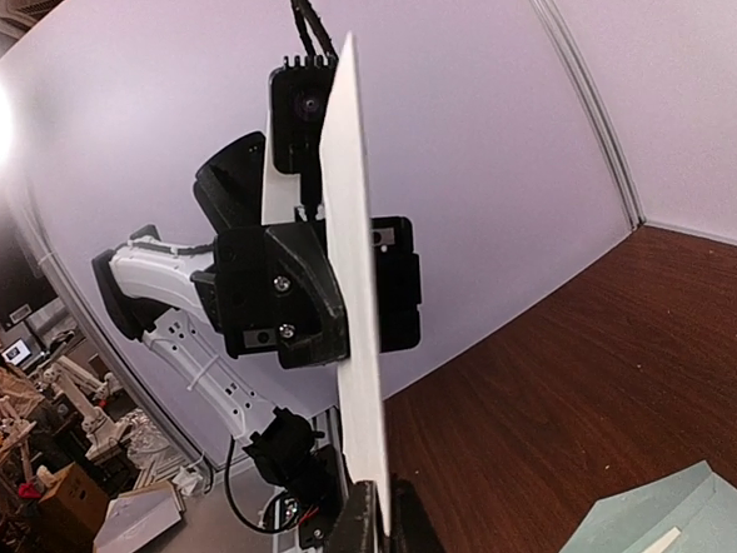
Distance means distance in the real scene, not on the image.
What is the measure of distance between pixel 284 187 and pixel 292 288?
5.4 cm

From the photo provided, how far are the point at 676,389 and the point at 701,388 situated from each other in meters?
0.031

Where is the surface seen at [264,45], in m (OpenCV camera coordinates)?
(-0.169, -0.371, 0.602)

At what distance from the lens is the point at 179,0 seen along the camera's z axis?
558mm

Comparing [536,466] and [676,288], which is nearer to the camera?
[536,466]

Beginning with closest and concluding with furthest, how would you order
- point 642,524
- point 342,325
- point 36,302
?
point 342,325
point 642,524
point 36,302

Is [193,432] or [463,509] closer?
[463,509]

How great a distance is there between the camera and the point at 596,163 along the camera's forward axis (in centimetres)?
73.5

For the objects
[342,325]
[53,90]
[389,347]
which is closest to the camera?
[342,325]

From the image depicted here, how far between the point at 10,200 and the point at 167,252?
501 millimetres

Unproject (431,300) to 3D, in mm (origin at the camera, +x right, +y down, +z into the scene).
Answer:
(109, 42, 734)

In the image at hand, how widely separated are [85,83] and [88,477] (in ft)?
9.813

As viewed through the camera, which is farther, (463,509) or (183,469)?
(183,469)

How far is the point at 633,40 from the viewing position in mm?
517

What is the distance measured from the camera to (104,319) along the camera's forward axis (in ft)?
2.157

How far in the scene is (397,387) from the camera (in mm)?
741

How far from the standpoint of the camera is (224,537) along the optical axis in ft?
1.843

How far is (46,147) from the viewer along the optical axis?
571 millimetres

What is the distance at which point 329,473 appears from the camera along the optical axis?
1.872 ft

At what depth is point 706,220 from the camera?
0.572 metres

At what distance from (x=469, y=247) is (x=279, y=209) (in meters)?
0.562

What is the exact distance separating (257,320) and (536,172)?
665 mm

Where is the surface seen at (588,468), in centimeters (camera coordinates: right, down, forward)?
(23.1, 20.3, 37.5)
